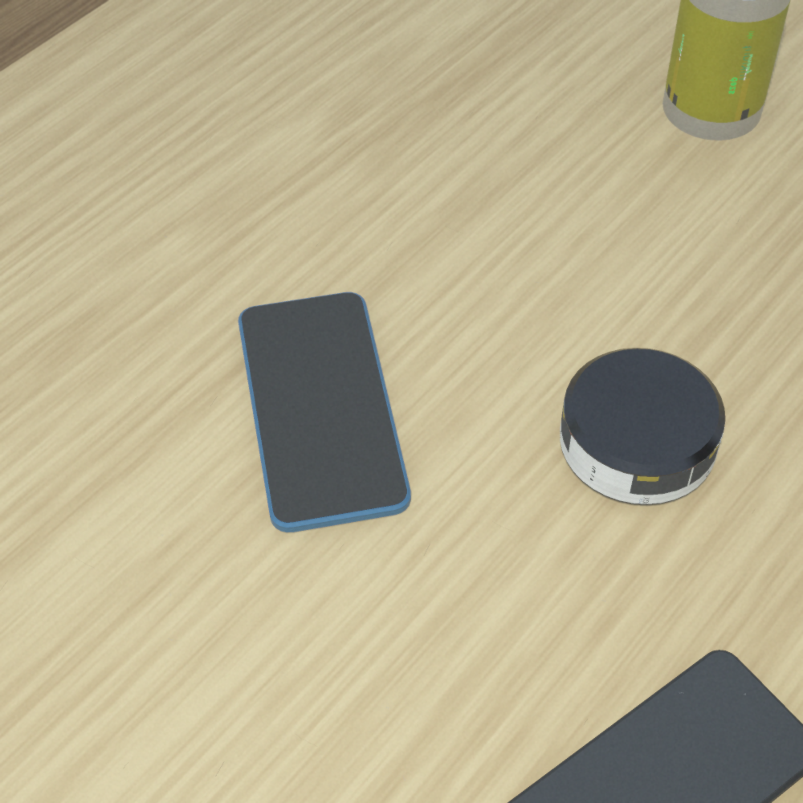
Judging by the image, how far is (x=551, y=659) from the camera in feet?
2.24

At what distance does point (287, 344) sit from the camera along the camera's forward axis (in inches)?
31.39

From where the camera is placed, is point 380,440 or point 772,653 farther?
point 380,440

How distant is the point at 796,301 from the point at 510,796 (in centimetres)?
35.3

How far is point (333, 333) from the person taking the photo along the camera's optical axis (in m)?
0.80

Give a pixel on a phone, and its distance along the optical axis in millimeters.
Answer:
(322,413), 767 millimeters

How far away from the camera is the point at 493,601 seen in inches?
27.72

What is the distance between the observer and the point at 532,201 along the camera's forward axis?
0.88 meters

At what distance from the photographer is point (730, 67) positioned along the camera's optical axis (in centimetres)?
86.3

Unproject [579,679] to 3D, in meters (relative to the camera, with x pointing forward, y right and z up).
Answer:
(0.677, 0.086, -0.135)

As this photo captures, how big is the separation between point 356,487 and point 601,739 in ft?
0.60

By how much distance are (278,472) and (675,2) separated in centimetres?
48.7

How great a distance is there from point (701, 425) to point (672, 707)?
151 mm

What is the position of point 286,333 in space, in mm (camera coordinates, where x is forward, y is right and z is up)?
(802, -66, 39)

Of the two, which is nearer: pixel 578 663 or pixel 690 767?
pixel 690 767

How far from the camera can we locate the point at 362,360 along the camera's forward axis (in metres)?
0.79

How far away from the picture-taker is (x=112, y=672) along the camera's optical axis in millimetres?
682

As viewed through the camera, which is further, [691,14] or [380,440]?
[691,14]
